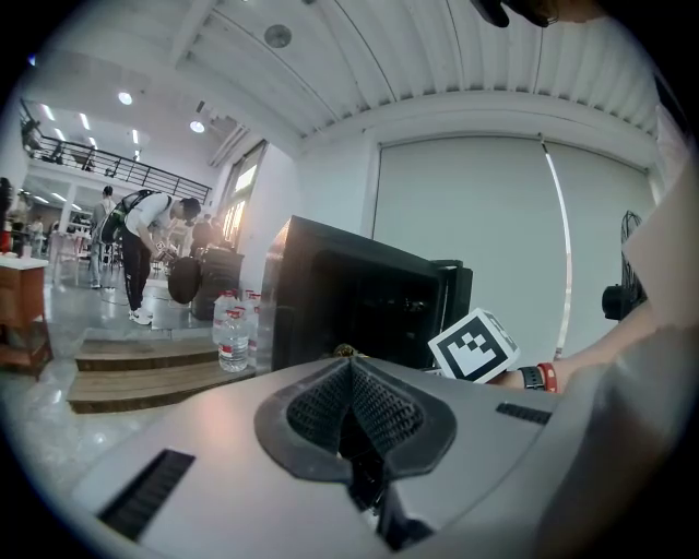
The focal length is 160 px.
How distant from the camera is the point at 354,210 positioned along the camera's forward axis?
1.59 metres

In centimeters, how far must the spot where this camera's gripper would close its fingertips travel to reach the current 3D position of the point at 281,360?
13.3

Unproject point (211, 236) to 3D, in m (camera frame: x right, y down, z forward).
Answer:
(-3.157, -0.970, 3.055)

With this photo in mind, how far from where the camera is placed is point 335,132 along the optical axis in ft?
5.95

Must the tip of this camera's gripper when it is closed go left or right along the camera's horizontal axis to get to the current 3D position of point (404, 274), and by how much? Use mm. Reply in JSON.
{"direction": "right", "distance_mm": 107}

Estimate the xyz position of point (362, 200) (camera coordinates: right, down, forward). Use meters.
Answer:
(0.120, -0.790, 1.562)

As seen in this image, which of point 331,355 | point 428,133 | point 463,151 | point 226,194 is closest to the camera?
point 331,355

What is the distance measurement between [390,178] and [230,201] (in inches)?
218.70

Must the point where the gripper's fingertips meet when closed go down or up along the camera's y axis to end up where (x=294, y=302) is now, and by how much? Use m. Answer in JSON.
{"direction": "up", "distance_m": 0.023}

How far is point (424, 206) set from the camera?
4.933 ft

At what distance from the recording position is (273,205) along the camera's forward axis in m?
2.41

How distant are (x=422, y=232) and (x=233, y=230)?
4.87 meters

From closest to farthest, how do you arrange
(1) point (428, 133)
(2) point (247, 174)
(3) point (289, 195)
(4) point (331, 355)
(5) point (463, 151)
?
(4) point (331, 355)
(5) point (463, 151)
(1) point (428, 133)
(3) point (289, 195)
(2) point (247, 174)

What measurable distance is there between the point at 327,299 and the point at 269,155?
3.92 m

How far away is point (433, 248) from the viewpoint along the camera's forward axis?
1.44 m

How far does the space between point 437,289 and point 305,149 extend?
9.276ft

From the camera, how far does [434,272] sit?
14.49 inches

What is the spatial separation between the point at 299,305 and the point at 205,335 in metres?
2.16

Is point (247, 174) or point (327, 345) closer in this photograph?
point (327, 345)

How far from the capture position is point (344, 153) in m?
1.78

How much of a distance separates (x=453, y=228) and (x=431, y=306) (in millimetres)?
1336

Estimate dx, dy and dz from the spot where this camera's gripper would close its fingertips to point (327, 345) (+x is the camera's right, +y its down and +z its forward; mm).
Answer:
(-92, 192, 467)

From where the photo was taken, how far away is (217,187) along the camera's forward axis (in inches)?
211.10

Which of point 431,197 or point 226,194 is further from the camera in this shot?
point 226,194

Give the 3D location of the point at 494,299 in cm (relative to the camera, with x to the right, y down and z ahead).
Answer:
(122.3, 17.7, 113.7)

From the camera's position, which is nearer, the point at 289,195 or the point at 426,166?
the point at 426,166

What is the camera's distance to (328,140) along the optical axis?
6.354 feet
